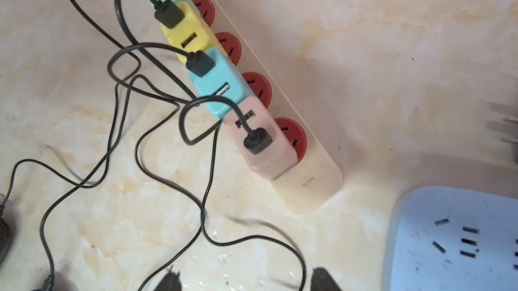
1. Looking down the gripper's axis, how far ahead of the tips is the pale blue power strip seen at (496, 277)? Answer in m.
0.042
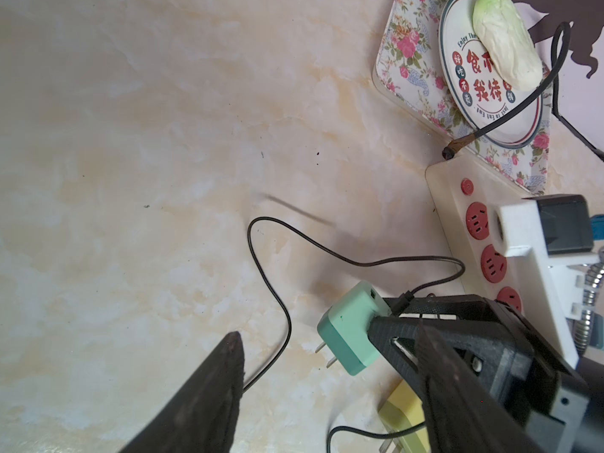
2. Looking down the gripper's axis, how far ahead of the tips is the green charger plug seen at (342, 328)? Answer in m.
0.068
